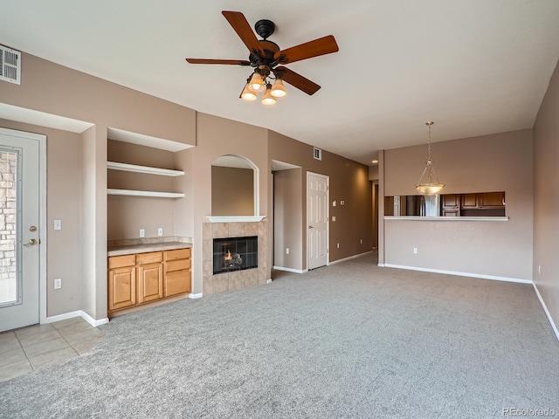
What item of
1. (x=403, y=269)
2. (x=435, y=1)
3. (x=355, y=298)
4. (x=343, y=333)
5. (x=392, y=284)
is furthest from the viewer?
(x=403, y=269)

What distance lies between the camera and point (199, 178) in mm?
4359

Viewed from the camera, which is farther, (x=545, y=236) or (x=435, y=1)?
(x=545, y=236)

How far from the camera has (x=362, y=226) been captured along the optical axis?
870 centimetres

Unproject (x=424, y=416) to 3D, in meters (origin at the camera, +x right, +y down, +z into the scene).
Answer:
(0.90, 1.28, 1.78)

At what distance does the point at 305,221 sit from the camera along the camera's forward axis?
6.16 metres

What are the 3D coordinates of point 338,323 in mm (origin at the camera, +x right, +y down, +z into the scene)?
(671, 1298, 3279)

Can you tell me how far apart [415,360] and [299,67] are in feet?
9.87

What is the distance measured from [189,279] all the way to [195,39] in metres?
3.11

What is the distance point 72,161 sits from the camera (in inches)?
140

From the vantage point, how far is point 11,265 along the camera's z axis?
3.15 m

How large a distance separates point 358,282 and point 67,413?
173 inches

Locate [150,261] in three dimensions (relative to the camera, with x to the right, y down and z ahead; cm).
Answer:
(-170, 69, 380)

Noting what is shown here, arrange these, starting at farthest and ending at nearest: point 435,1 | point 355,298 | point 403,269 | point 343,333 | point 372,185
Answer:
point 372,185
point 403,269
point 355,298
point 343,333
point 435,1

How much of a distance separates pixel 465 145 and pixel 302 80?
474 centimetres

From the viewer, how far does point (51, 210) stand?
3400mm

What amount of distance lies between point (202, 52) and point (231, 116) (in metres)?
1.79

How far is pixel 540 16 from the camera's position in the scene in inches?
88.5

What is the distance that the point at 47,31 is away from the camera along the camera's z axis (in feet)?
8.21

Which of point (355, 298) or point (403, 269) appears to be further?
point (403, 269)

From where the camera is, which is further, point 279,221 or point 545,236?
point 279,221

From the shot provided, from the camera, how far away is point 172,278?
4051mm

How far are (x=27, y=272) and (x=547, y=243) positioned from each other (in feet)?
20.2
